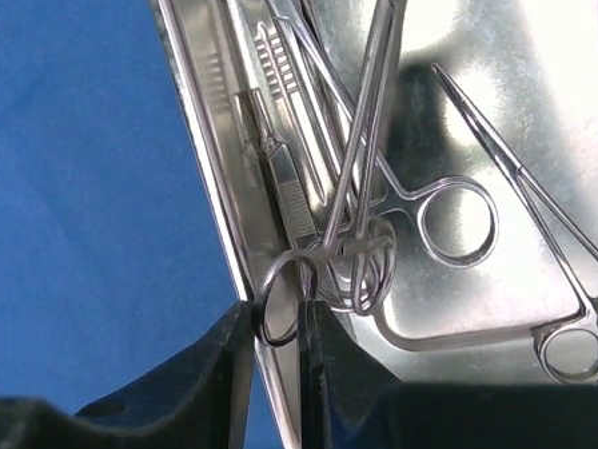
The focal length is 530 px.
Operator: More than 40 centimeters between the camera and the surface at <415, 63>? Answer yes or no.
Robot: No.
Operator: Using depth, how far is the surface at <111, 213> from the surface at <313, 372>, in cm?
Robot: Somewhere around 14 centimeters.
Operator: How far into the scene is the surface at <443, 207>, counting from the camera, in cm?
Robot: It's about 18 centimeters away.
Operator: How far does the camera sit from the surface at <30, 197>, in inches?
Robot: Estimated at 8 inches.
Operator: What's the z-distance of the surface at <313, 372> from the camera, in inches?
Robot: 3 inches, roughly.
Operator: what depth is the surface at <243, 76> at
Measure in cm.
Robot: It's roughly 18 centimeters from the lens.
